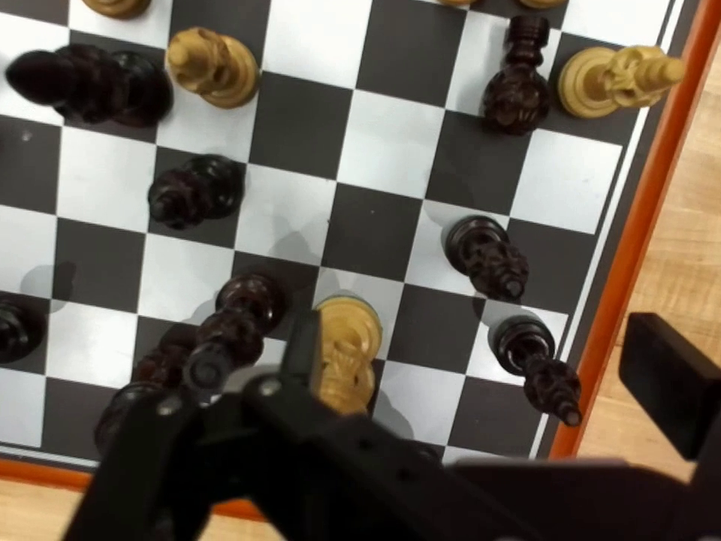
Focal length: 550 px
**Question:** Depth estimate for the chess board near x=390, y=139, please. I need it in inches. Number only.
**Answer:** 9

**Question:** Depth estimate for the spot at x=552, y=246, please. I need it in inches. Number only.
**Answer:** 10

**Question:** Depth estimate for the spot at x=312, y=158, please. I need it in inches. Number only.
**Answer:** 9

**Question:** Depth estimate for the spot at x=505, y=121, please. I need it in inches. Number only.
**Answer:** 8

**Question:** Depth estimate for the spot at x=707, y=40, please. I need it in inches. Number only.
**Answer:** 9

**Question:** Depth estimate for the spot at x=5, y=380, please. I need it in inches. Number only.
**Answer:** 11

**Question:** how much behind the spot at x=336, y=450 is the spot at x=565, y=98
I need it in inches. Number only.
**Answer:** 5

